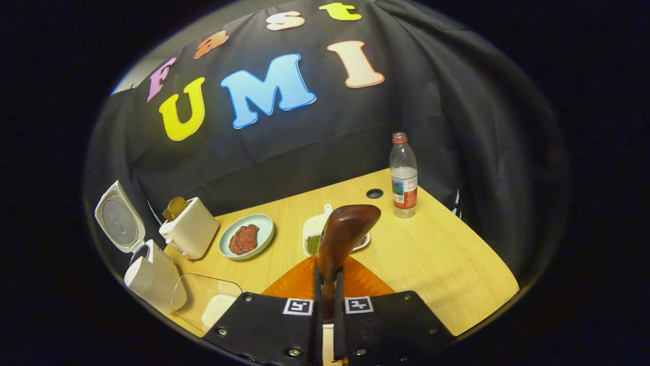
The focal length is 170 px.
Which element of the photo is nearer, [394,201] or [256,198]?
[394,201]

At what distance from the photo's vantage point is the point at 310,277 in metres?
0.097

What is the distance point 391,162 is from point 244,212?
0.583 metres

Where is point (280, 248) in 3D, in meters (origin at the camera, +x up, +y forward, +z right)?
(-0.184, 0.382, -0.122)

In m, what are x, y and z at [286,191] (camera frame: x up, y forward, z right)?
(-0.027, 0.685, -0.176)

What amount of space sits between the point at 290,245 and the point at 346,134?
48.8 centimetres

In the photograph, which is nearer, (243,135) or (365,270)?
(365,270)

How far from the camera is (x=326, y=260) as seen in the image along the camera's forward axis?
0.097 metres

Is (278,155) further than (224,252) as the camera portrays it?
Yes

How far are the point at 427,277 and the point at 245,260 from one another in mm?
432

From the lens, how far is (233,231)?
1.571 feet

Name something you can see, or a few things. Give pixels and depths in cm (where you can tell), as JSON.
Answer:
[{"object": "wooden table", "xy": [436, 253], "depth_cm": 24.1}, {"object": "white chopstick holder", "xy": [190, 232]}, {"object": "water bottle", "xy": [403, 175]}, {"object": "dark wooden spoon", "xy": [348, 229], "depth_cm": 8.3}, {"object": "white divided dish", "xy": [314, 237], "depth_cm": 38.3}, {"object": "cooker", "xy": [150, 274]}]

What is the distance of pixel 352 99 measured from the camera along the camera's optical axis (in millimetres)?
547

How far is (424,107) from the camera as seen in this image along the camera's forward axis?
492 mm

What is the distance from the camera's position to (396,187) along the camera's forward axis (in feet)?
1.083

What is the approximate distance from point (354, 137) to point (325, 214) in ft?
1.190

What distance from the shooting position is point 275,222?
1.626 feet

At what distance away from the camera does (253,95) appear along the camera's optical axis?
50.7cm
